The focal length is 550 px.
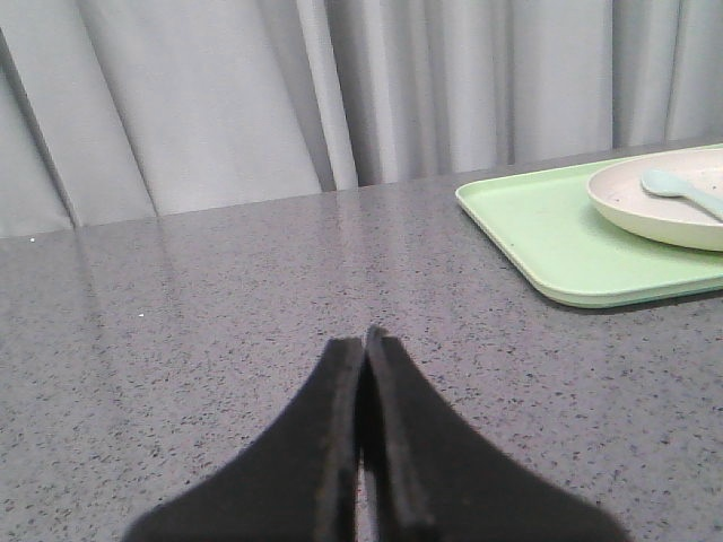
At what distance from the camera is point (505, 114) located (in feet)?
2.137

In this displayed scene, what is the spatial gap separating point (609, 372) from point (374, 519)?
21.0cm

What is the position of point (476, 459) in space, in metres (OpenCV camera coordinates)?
(0.014, 0.026, 0.069)

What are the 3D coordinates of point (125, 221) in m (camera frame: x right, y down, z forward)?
(-0.272, -0.028, 0.642)

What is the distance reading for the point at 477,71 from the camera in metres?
0.609

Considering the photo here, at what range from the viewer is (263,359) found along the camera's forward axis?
0.314 m

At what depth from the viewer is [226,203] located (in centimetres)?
64.9

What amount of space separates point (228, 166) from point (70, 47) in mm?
192

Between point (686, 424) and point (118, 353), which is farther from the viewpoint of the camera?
point (118, 353)

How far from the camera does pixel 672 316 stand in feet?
0.985

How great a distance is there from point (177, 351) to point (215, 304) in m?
0.063

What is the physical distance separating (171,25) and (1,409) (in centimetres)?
41.4

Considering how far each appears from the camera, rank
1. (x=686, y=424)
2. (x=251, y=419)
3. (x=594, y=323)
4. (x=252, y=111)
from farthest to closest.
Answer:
1. (x=252, y=111)
2. (x=594, y=323)
3. (x=251, y=419)
4. (x=686, y=424)

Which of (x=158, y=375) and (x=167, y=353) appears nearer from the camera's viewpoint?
(x=158, y=375)

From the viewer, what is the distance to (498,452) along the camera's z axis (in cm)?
7.1

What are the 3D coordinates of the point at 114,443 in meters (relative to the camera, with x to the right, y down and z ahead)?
(-0.116, 0.093, 0.262)

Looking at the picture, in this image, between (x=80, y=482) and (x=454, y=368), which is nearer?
(x=80, y=482)

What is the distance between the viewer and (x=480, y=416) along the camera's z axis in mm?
244

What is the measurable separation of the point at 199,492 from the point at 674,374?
25.3cm

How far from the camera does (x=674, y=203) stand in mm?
448

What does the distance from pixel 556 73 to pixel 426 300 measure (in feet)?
1.287

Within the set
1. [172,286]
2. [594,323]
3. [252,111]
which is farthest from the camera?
[252,111]

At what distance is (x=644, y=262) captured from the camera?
1.185 ft
